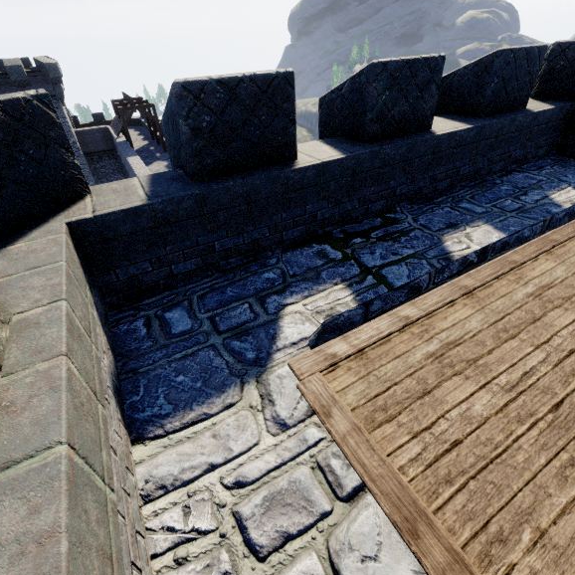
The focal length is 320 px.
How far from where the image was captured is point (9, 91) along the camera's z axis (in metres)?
30.4

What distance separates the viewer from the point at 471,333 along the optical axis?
9.75 feet

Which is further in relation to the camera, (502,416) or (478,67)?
(478,67)

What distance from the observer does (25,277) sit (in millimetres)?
2233

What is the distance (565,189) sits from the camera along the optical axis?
536 cm

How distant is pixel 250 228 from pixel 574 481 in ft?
11.6

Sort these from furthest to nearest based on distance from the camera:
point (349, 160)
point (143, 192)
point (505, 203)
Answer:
point (505, 203) > point (349, 160) > point (143, 192)

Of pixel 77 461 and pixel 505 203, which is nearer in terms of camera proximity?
pixel 77 461

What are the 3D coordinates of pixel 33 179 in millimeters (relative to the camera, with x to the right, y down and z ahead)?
(-2292, -977, 2855)

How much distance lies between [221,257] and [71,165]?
1775mm

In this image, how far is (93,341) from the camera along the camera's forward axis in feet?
7.60

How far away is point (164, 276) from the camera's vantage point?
370 centimetres

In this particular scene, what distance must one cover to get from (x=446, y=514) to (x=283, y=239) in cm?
325

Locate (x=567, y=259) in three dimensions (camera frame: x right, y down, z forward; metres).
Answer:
(3.38, -0.35, 3.81)

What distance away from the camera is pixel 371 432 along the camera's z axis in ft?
7.56

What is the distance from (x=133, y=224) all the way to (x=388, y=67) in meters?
3.69

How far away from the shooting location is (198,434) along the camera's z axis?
7.73 ft

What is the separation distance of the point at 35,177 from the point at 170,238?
1262mm

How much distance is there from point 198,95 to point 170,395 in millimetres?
2822

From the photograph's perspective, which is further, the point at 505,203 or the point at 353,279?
the point at 505,203

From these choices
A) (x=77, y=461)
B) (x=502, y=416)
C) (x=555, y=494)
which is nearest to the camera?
(x=77, y=461)

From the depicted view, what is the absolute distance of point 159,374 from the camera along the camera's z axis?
2.79 m

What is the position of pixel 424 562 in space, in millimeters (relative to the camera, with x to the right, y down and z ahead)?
(719, 1442, 1716)
